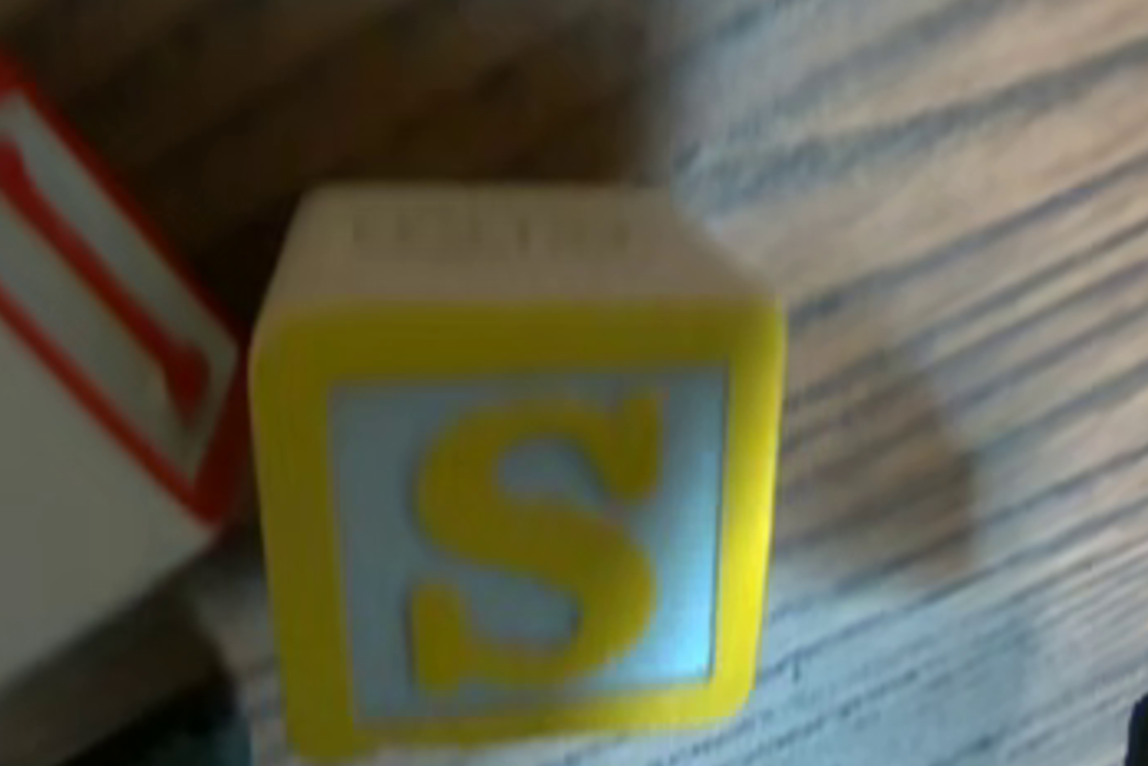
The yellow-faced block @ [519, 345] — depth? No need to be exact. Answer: Somewhere near 0.06 m.
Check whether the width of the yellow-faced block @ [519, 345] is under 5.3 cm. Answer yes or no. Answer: yes
